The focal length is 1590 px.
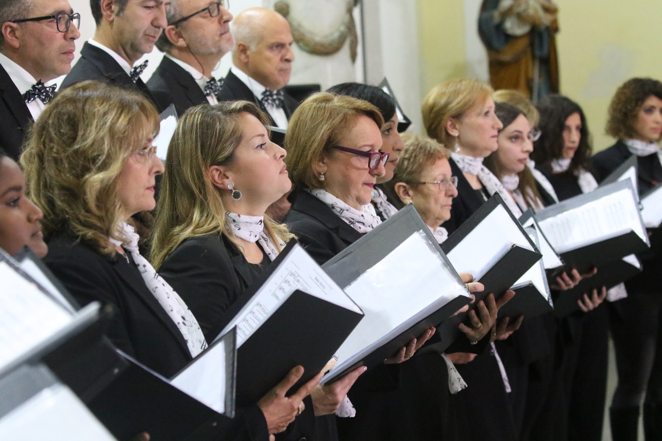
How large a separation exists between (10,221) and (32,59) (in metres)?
2.49

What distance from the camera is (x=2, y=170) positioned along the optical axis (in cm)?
304

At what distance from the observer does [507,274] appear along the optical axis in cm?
504

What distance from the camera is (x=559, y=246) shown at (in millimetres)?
6711

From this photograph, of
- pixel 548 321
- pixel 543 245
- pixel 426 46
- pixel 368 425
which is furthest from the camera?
pixel 426 46

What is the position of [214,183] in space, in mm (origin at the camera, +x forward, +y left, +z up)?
(4484, 327, 105)

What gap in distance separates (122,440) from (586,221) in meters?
4.20

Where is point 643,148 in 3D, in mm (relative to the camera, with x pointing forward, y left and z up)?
(10305, -2018, 468)

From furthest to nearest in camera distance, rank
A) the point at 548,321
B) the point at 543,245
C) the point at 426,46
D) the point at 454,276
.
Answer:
1. the point at 426,46
2. the point at 548,321
3. the point at 543,245
4. the point at 454,276

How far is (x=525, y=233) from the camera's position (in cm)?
501

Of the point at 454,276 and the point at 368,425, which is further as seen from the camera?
the point at 368,425

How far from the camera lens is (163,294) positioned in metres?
3.58

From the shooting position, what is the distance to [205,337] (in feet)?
12.3

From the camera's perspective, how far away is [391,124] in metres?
6.29

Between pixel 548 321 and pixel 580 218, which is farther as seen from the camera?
pixel 548 321

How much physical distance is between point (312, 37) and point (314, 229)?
19.8 ft

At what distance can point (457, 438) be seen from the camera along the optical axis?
5.69 meters

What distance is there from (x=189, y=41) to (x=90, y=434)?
534 cm

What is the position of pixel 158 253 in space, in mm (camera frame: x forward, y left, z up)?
(4215, 456, -89)

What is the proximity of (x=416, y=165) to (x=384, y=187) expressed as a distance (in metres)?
0.23

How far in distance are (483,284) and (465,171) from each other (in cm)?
261

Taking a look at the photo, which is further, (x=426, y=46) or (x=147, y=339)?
(x=426, y=46)

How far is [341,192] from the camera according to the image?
5.49m
